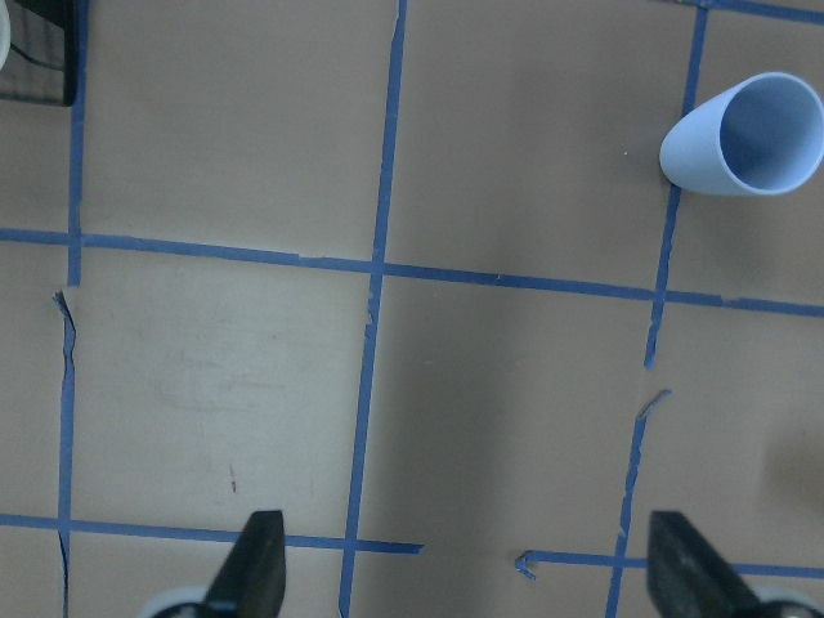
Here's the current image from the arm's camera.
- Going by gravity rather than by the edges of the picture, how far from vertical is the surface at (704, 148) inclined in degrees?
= 7
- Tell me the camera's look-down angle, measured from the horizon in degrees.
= 83
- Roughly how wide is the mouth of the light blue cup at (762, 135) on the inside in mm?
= 73
